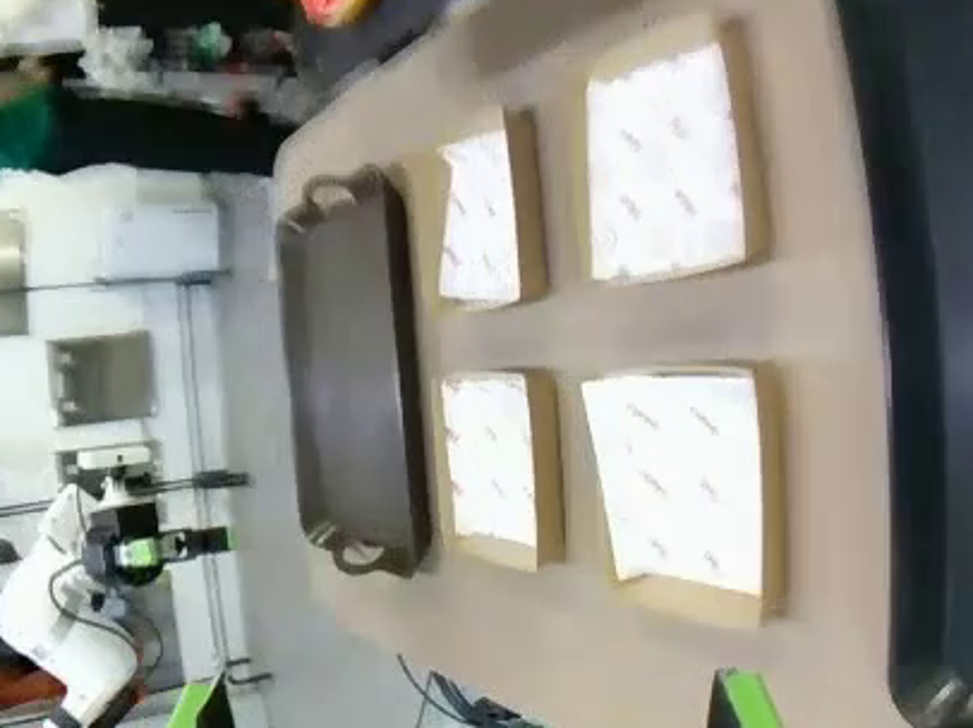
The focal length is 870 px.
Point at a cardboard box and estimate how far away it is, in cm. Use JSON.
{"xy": [686, 449], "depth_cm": 51.1}
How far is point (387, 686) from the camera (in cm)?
284.7
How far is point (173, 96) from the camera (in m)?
2.65
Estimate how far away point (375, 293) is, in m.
0.81
